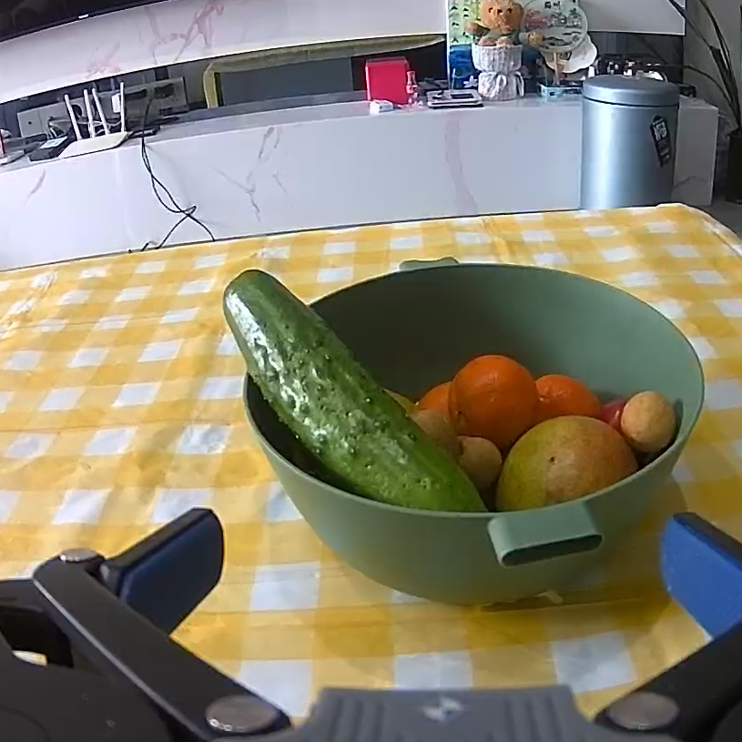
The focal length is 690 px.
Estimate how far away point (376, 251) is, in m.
0.61
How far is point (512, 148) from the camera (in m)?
1.81
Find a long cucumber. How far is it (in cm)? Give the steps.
Pixel: (310, 379)
Edge pixels: (304, 445), (374, 379)
Apparent size = sqrt((374 - 304)^2 + (445 - 379)^2) = 96 px
True size ≈ 3.7 cm
Depth = focal length * true size / apparent size = 690 * 3.7 / 96 = 26.6 cm
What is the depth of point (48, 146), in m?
1.78
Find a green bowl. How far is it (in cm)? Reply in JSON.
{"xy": [411, 326], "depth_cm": 37.8}
